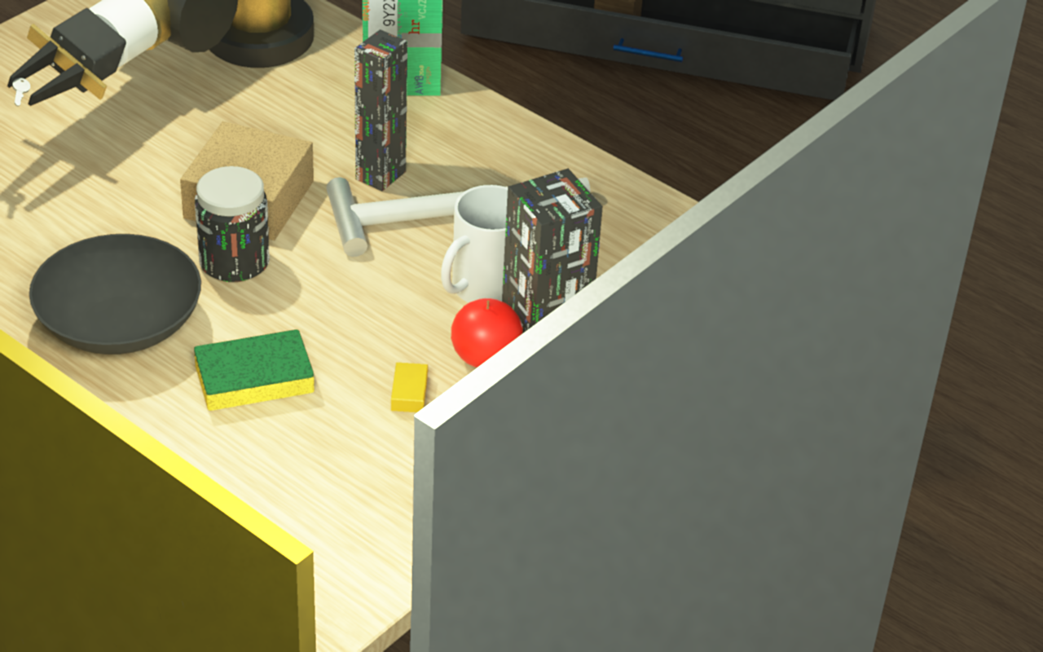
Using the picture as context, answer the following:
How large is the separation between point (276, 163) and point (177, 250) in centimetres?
17.4

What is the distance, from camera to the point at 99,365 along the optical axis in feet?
7.335

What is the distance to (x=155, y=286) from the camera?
2.316 metres

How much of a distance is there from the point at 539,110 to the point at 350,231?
174.7 centimetres

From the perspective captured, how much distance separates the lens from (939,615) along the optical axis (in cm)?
318.3

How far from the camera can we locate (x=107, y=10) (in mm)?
2427

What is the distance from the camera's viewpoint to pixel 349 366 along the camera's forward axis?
2252 mm

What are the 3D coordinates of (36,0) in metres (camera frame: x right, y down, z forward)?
(-0.961, -0.645, 4.280)

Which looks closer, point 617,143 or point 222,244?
point 222,244

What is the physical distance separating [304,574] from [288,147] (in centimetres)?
75.4

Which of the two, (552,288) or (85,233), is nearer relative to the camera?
(552,288)

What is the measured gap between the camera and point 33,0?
428.0 centimetres

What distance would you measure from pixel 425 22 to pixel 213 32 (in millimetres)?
249

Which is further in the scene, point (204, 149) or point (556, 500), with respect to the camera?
point (204, 149)

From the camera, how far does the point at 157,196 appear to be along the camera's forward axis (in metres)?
2.448

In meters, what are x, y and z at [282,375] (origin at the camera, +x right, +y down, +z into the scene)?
(-0.243, 0.050, 2.196)

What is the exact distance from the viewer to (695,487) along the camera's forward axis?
1.985 metres
